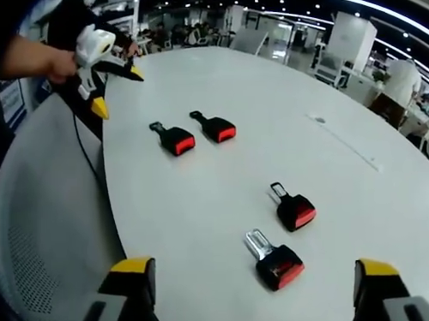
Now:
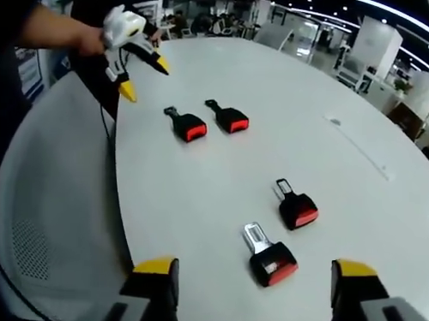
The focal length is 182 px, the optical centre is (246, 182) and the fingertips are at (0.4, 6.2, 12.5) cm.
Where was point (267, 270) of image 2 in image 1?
[275, 274]
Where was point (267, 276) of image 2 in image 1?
[276, 279]
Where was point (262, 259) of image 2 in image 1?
[269, 264]
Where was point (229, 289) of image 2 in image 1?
[238, 297]
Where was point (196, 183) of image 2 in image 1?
[191, 196]
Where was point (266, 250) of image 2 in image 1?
[270, 254]
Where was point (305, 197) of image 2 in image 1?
[300, 198]
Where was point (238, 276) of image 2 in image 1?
[245, 283]
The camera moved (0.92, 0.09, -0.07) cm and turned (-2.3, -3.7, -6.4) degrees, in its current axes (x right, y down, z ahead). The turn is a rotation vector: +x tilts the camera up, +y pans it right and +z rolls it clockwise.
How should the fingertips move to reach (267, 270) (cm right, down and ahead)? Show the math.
Match in image 1: (275, 274)
Lens distortion: too large to triangulate
Depth: about 19.2 cm
Right of the camera: about 2.4 cm
Down from the camera: about 10.2 cm
From the fingertips = (right, down, depth) - fingertips = (2.4, 10.2, 19.2) - (0.4, 6.2, 12.5) = (2.0, 4.0, 6.7) cm
Is that point where the fingertips would close? no
